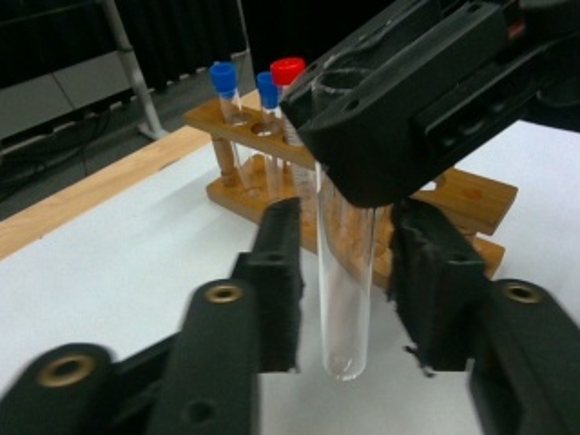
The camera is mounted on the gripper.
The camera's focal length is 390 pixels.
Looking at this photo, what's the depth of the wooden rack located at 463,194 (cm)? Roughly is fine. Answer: Depth: 20 cm.
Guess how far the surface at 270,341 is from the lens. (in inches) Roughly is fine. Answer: Close to 3 in.
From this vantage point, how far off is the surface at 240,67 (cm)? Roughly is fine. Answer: Looks like 242 cm.
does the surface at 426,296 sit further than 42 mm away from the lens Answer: yes
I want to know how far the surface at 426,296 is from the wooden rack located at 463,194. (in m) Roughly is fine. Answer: Around 0.14 m, point to point.
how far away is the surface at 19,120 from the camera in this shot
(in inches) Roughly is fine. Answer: It's about 58 in away.
